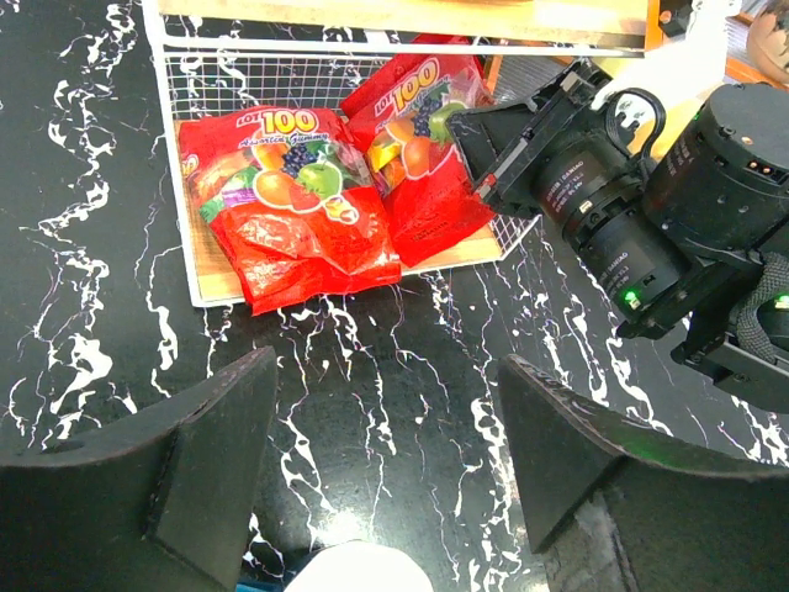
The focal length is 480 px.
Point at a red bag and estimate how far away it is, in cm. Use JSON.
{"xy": [277, 179], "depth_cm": 38.0}
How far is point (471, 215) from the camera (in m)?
0.371
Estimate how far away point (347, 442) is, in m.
0.376
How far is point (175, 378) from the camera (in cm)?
36.0
